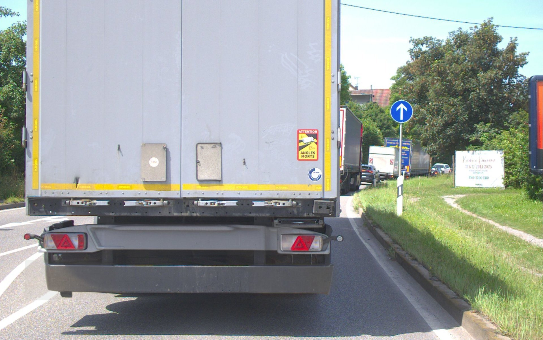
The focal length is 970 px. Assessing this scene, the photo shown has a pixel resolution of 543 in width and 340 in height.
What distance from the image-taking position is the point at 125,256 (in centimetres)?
863

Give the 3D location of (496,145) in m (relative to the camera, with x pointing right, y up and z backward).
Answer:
(10.97, 1.01, -46.84)

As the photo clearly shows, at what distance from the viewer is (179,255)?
8.90 metres

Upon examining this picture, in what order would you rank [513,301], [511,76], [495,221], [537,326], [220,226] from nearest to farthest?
[537,326]
[513,301]
[220,226]
[495,221]
[511,76]

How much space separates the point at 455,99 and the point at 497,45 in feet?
11.4

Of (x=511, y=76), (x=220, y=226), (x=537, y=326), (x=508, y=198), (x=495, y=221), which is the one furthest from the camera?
(x=511, y=76)

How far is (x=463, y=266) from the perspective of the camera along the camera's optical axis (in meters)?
11.6

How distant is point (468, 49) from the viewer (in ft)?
174

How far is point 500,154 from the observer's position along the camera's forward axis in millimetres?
45956

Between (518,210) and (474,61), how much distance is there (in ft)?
69.4

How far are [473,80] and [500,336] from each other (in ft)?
148

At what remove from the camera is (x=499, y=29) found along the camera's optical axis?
167 feet

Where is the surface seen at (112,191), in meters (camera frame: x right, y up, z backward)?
(-1.25, -0.19, -7.73)

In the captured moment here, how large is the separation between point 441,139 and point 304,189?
47.9 metres

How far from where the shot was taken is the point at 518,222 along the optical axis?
26752 mm

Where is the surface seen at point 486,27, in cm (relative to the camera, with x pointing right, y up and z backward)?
(1130, 722, -5052)

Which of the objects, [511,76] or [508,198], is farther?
[511,76]

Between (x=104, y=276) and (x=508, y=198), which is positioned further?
(x=508, y=198)

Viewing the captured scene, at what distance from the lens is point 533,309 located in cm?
825

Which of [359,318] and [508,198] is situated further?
[508,198]

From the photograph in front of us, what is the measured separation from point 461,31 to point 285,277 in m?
48.1

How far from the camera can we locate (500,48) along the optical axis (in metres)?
50.7

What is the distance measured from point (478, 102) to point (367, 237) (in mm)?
33695
